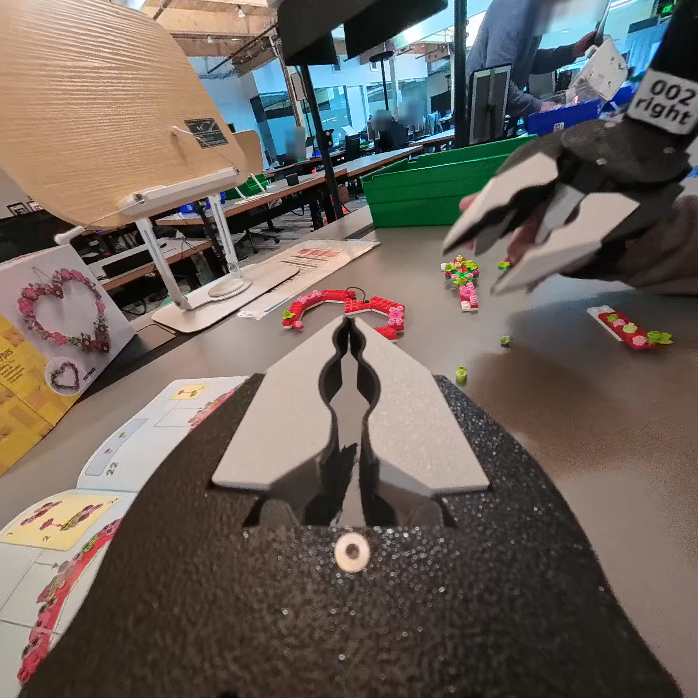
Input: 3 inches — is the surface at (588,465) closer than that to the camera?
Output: no
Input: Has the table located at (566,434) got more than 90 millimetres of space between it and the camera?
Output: yes
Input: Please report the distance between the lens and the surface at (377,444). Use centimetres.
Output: I'd estimate 7.3 centimetres.
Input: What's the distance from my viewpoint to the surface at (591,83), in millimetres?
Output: Approximately 1448 millimetres.
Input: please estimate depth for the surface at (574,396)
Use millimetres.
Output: Around 202 millimetres.
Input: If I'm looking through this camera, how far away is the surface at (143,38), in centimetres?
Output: Its depth is about 40.7 centimetres.
